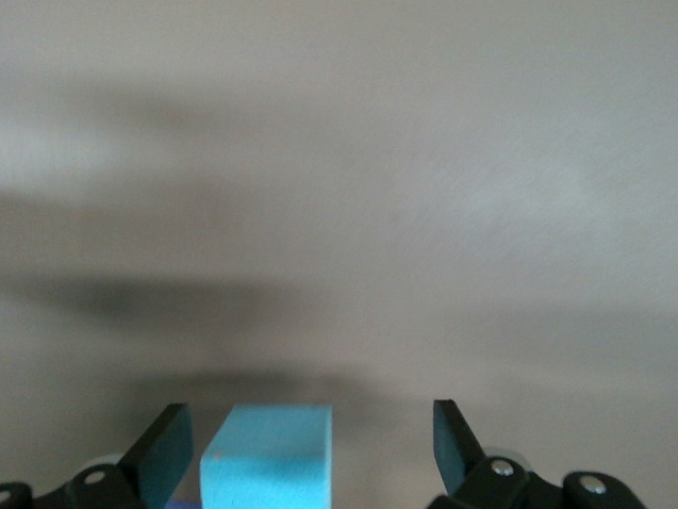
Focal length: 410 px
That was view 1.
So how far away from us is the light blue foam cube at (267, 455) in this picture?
7.5 in

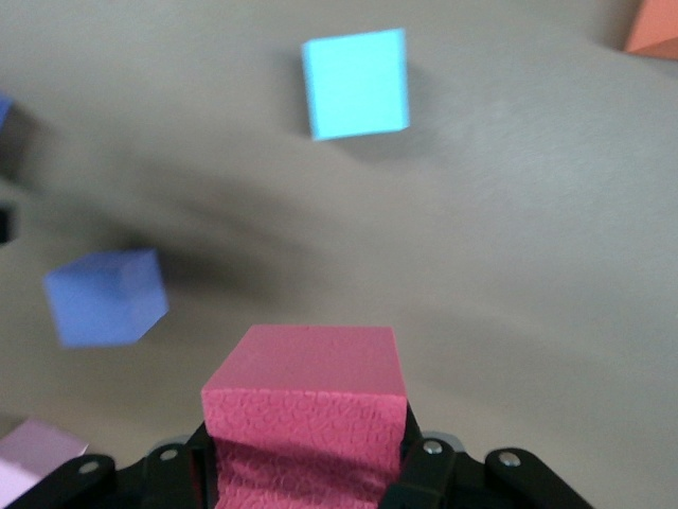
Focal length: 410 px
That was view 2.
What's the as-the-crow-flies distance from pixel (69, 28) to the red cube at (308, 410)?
13.7 in

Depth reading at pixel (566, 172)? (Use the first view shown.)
9.6 in

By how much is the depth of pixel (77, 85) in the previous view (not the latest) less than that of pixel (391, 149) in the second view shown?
2.9 in

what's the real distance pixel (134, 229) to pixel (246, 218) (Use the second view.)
3.8 in

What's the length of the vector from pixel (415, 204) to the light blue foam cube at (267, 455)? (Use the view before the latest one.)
6.2 in

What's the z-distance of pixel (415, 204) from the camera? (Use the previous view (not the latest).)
9.7 in

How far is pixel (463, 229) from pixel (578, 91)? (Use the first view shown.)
4.2 in

